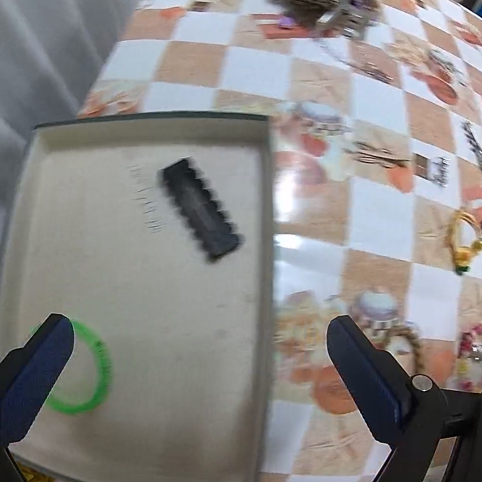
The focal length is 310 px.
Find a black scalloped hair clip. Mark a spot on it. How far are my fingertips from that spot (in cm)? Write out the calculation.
Where the fingertips would meet: pixel (198, 308), depth ≈ 13.1 cm
Black scalloped hair clip: pixel (194, 200), depth ≈ 20.3 cm
Ahead = object depth − fingertip depth = 20.3 − 13.1 = 7.2 cm
Right of the fingertips ≈ -0.2 cm
Down from the fingertips ≈ -5.4 cm
Straight-line distance = √(ahead² + right² + down²) = √(7.2² + (-0.2)² + (-5.4)²) = 9.0 cm
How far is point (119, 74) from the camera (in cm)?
25.4
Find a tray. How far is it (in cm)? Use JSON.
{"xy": [98, 246], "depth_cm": 21.0}
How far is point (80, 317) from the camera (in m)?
0.199
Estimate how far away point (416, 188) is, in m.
0.195
